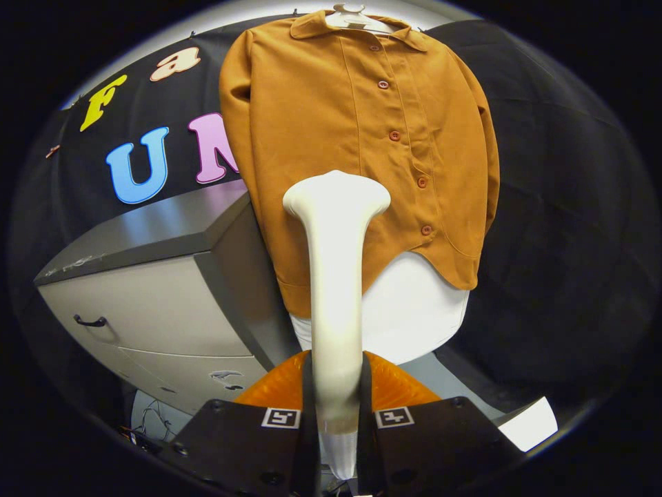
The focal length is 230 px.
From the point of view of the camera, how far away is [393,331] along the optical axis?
0.41 metres

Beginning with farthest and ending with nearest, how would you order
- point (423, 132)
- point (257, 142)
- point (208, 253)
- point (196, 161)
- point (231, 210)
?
point (196, 161)
point (423, 132)
point (257, 142)
point (231, 210)
point (208, 253)

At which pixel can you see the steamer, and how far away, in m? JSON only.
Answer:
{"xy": [336, 276], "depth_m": 0.133}

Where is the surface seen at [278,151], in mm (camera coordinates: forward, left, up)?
(257, 66, 141)

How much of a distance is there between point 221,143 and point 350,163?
25.70 inches

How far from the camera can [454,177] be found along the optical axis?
31.3cm

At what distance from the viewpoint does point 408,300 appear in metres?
0.39

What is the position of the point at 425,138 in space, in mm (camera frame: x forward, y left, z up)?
(281, -139, 192)

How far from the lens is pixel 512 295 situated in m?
0.62

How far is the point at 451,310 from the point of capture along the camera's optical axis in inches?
16.89

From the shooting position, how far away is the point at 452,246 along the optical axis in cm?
35.5

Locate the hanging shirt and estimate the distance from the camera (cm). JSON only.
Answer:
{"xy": [334, 124], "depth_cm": 25.8}

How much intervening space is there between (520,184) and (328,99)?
0.69 metres

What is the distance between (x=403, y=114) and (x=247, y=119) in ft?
0.70

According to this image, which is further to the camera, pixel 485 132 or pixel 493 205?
pixel 493 205

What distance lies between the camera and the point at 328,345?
0.12 metres

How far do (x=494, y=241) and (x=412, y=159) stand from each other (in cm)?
64.5

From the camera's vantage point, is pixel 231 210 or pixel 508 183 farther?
pixel 508 183

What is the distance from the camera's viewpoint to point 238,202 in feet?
0.77
